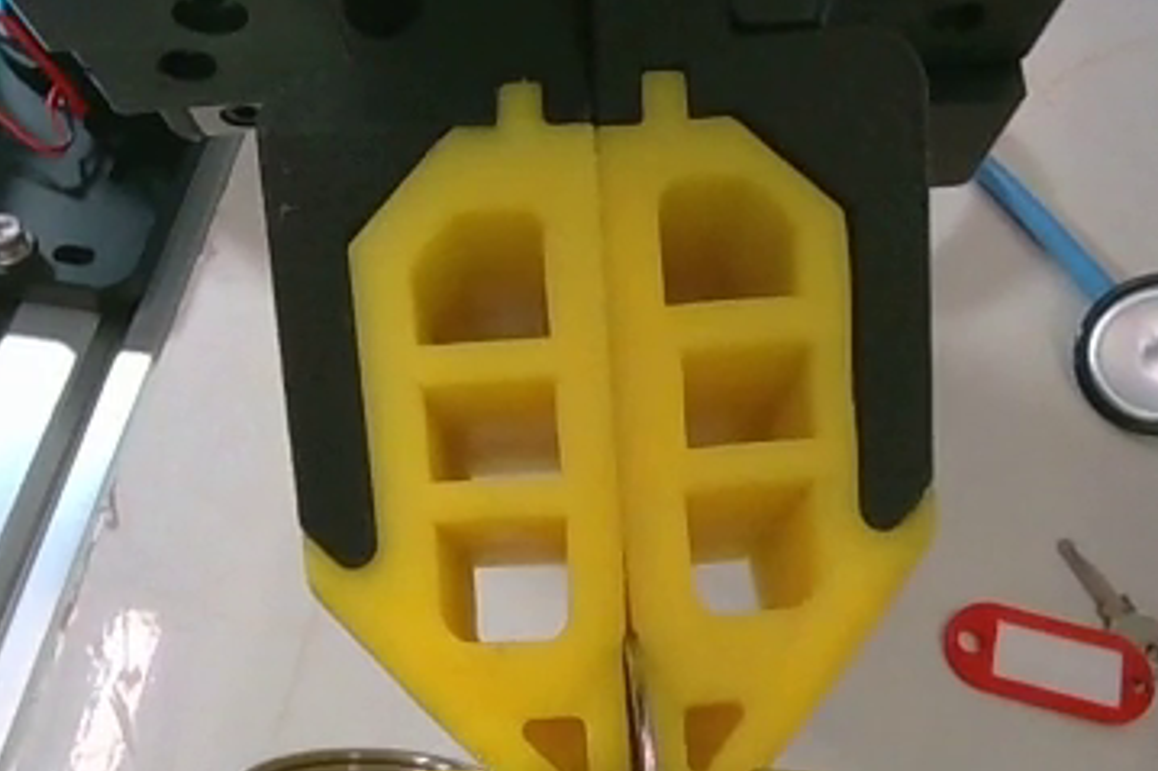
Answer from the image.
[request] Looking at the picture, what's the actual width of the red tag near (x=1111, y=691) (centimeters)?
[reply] 2.1 cm
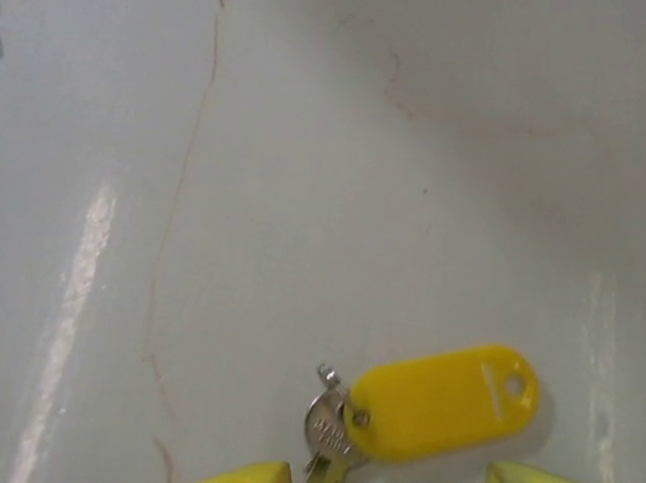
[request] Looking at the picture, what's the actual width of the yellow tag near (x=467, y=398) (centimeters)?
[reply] 2.2 cm
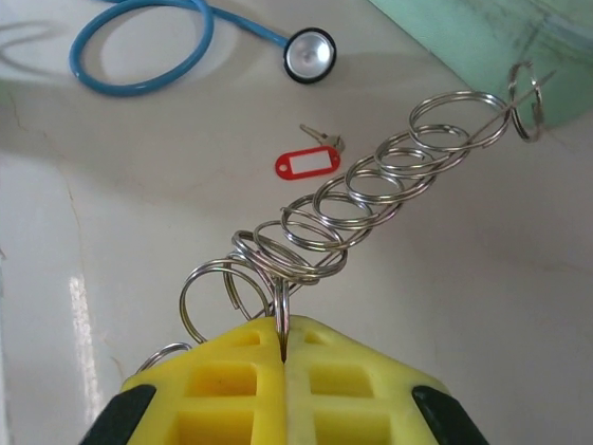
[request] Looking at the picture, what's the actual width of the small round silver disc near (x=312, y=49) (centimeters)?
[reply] 4.3 cm
